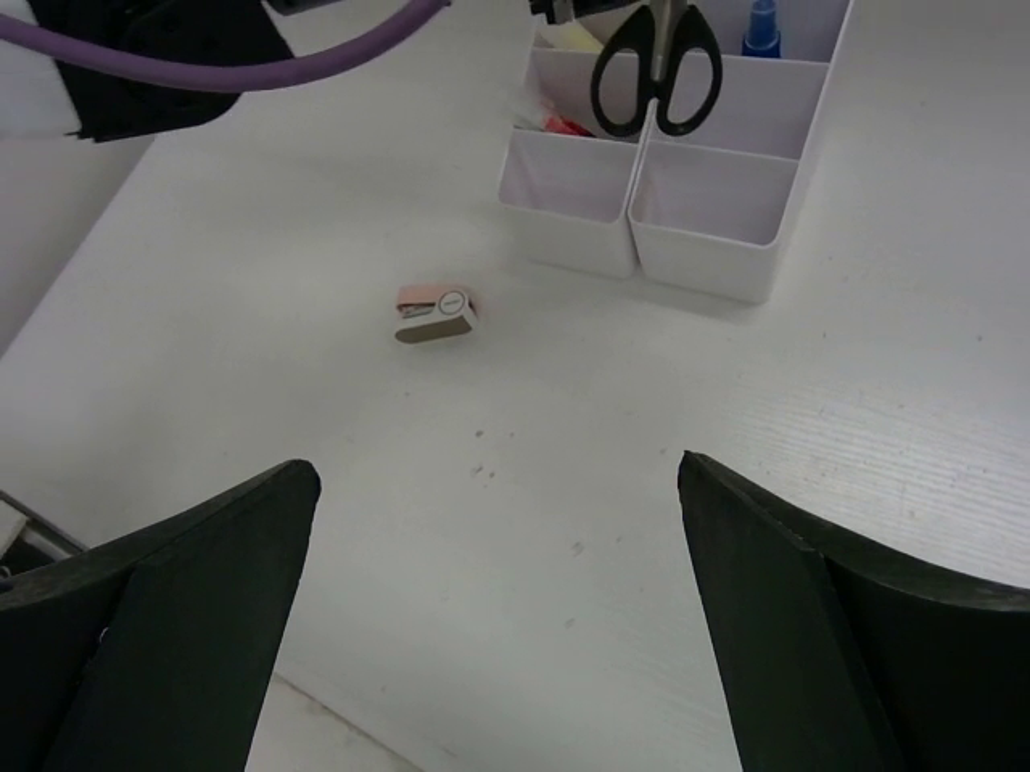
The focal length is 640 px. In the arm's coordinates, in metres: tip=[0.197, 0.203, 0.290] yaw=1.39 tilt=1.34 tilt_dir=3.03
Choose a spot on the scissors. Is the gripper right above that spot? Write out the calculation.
Scissors: pixel (663, 31)
Going straight down, the gripper lands at: (642, 613)
Gap right in the image ≈ 0.058 m
Gap up in the image ≈ 0.225 m
Image right, in the arm's axes = (cos(yaw), sin(yaw)) = (cos(1.39), sin(1.39)) = (0.180, 0.984)
Image up, in the arm's axes = (-sin(yaw), cos(yaw)) = (-0.984, 0.180)
Move = gap right * image right + gap up * image up = 0.058 * (0.180, 0.984) + 0.225 * (-0.984, 0.180) = (-0.211, 0.098) m
New position = tip + move = (0.197, 0.203) + (-0.211, 0.098) = (-0.014, 0.301) m
Length of the move = sqrt((-0.211)^2 + 0.098^2) = 0.233 m
Lined up (within 0.02 m)? 0.233 >= 0.02, so no
